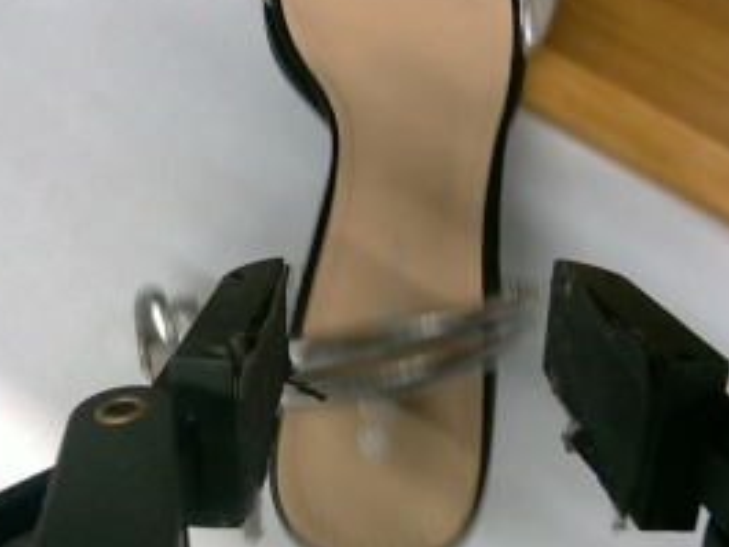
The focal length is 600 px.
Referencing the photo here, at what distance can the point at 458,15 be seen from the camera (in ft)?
0.498

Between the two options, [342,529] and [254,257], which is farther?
[254,257]

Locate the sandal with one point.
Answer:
(403, 213)

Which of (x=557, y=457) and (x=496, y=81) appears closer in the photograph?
(x=496, y=81)

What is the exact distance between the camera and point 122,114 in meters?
0.217

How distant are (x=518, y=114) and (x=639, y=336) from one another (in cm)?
15.2

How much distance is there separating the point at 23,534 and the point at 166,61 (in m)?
0.192

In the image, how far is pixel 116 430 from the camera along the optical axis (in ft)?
0.214

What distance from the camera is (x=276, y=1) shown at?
155mm

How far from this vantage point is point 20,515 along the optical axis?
6.5 cm

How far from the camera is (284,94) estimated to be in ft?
0.708

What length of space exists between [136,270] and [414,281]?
0.110m

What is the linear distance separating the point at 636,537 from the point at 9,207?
23.7 cm

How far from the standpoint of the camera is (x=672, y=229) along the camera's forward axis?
0.202 m

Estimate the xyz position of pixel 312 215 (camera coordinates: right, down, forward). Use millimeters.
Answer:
(-18, -20, 207)

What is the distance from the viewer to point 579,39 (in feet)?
0.693

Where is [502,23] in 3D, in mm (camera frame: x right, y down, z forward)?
(35, -64, 151)

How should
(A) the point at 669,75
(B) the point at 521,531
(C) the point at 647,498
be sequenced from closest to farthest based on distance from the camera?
(C) the point at 647,498, (B) the point at 521,531, (A) the point at 669,75
